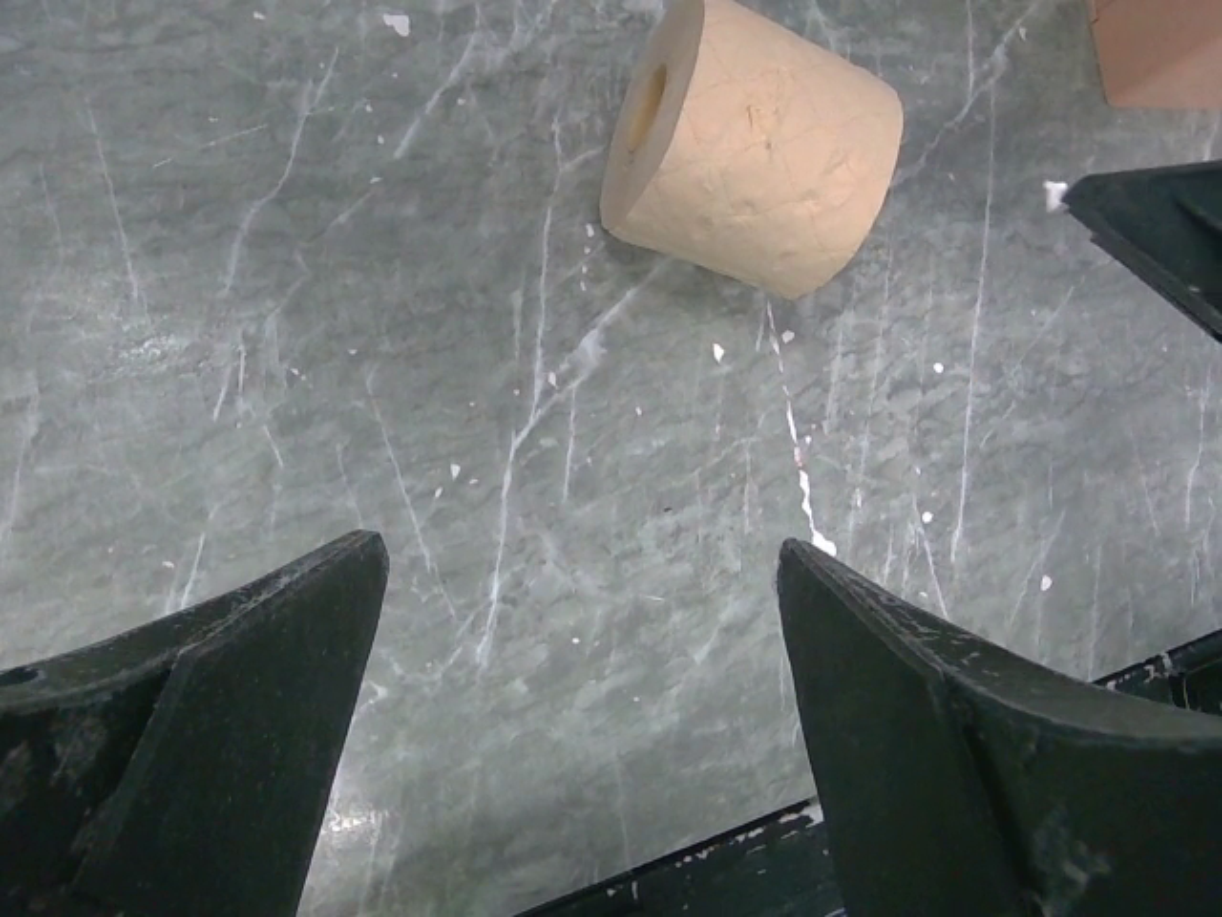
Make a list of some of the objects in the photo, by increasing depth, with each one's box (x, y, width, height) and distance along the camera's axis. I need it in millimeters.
1. black plastic part: [1064, 160, 158, 180]; 270 mm
2. beige paper roll: [600, 0, 303, 298]; 318 mm
3. black plastic part: [521, 804, 323, 113]; 396 mm

